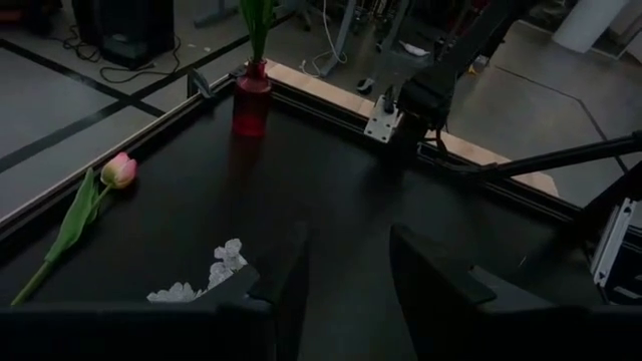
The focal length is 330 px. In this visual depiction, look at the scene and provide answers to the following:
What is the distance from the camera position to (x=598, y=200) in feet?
1.869

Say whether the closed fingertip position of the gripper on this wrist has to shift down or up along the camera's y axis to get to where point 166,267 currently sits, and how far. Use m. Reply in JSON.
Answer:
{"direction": "down", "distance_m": 0.075}

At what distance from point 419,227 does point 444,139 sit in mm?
294

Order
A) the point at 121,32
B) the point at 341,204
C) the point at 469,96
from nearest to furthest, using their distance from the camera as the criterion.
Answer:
the point at 341,204
the point at 121,32
the point at 469,96

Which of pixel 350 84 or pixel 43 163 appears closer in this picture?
pixel 43 163

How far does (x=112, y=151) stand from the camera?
1.438ft

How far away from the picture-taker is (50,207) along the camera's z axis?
0.361m

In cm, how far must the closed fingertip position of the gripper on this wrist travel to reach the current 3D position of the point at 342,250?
33.9

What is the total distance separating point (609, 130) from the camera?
3.486 metres

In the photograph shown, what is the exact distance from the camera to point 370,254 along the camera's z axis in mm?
448

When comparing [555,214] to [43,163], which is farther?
[43,163]

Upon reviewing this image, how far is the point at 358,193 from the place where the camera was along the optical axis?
0.530 metres

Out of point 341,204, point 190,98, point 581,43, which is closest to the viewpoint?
point 341,204

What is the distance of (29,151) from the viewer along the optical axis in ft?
4.756

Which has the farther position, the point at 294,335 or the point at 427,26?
the point at 427,26

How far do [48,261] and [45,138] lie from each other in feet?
5.280

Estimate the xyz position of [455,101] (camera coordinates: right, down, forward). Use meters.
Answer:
(1.246, -0.768, 3.034)

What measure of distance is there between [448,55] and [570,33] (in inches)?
231.40

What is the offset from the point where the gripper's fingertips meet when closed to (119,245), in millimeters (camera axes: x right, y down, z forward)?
(-241, 51, 256)

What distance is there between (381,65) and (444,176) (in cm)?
266.7

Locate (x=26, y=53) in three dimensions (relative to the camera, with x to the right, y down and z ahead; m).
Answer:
(-1.781, -0.781, 1.934)

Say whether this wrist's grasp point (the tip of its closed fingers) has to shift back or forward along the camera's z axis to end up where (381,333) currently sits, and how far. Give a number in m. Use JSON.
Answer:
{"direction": "forward", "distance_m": 0.261}

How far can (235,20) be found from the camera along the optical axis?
3117 mm

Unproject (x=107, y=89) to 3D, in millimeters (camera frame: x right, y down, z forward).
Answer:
(-1269, -554, 1896)

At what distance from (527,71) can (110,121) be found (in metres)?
4.750

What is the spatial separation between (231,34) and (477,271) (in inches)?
126.91

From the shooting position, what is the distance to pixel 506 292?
0.061 metres
